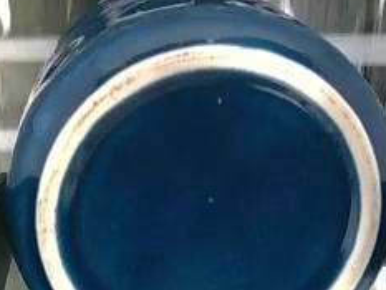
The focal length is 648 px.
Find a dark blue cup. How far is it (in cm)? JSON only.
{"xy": [204, 189], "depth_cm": 12.4}
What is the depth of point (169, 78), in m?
0.118
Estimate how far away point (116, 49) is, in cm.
12.1
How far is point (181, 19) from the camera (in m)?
0.121
